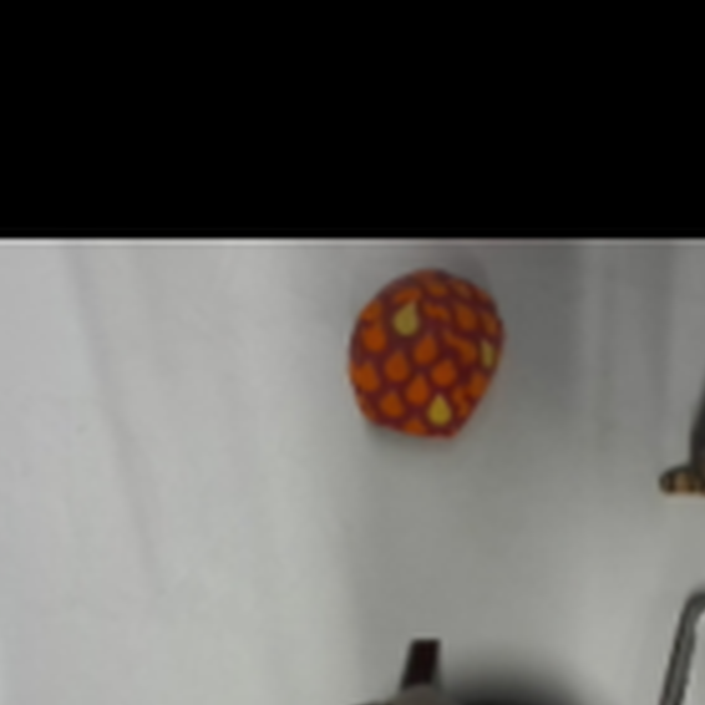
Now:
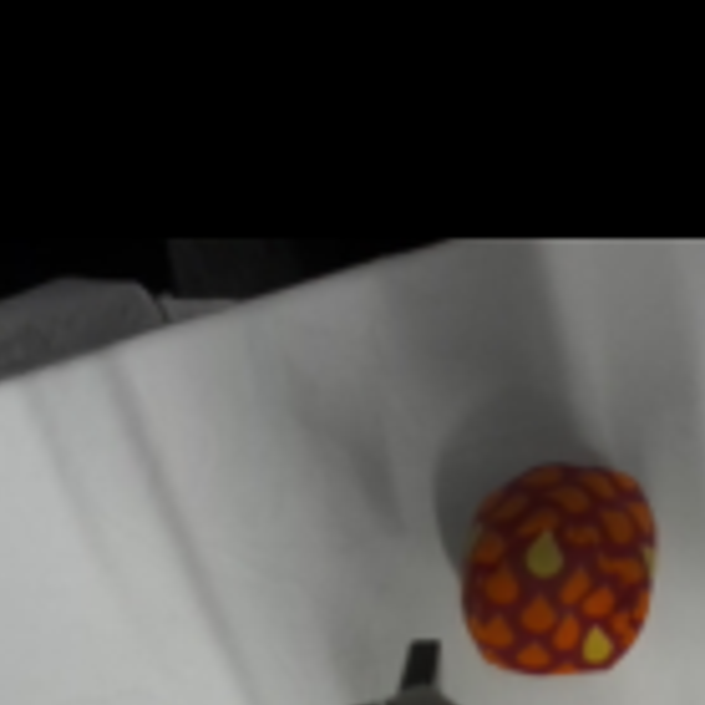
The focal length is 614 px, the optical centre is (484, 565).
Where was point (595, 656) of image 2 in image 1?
[438, 419]
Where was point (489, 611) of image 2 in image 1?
[363, 356]
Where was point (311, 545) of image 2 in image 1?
[249, 309]
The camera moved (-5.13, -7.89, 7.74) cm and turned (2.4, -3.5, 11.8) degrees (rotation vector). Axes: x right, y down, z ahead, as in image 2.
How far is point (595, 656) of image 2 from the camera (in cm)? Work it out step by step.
Same point in image 1: (438, 419)
Lens distortion: small
Corrected for the turn = (438, 419) rotated by (-2.4, 3.5, -11.8) degrees = (450, 455)
Shift in y = 455 - 656 = -201 px
Pixels from centre = 455 - 565 = -110 px
Depth = (focal length * move down - pixels from centre * move ahead) / shift = (614 * (-7.89) - (-110) * 7.74) / (-201) = (-4844.46 - (-851.4)) / (-201) = -3993.06 / (-201) = 19.9 cm
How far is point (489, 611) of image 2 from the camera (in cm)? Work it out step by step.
Same point in image 1: (363, 356)
Lens distortion: small
Corrected for the turn = (363, 356) rotated by (-2.4, 3.5, -11.8) degrees = (366, 411)
Shift in y = 411 - 611 = -200 px
Pixels from centre = 411 - 565 = -154 px
Depth = (focal length * move down - pixels from centre * move ahead) / shift = (614 * (-7.89) - (-154) * 7.74) / (-200) = (-4844.46 - (-1191.96)) / (-200) = -3652.5 / (-200) = 18.3 cm
